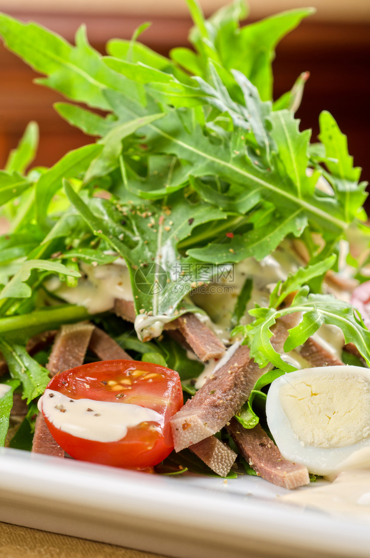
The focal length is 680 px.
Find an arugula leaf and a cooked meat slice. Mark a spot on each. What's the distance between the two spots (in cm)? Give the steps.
Arugula leaf: at (155, 249), depth ≈ 17.6 cm
Cooked meat slice: at (223, 393), depth ≈ 15.0 cm
Difference in the image plane ≈ 3.6 cm
Depth difference = 17.6 - 15.0 = 2.6 cm
Distance = √(difference in the image plane² + depth difference²) = √(3.6² + 2.6²) = 4.4 cm
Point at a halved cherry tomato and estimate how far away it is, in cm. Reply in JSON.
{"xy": [122, 391], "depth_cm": 14.5}
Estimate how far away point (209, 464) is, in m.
0.14
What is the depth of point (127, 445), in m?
0.13
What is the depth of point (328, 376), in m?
0.14
